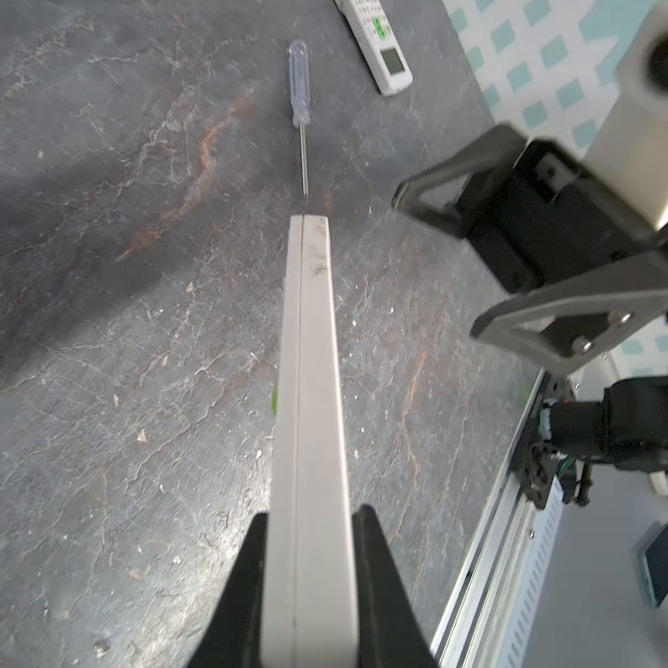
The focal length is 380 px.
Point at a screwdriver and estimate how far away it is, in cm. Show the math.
Location: (297, 51)
Opposite edges: (297, 39), (303, 195)
Apparent span = √((303 - 297)² + (195 - 39)²) = 156 px
Actual span ≈ 13.4 cm
Distance from the camera = focal length · actual span / apparent span = 380 · 13.4 / 156 = 32.6 cm
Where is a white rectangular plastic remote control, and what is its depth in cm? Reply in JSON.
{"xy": [379, 53], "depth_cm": 40.4}
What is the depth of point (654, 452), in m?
0.390
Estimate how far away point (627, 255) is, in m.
0.175
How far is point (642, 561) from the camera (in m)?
0.600
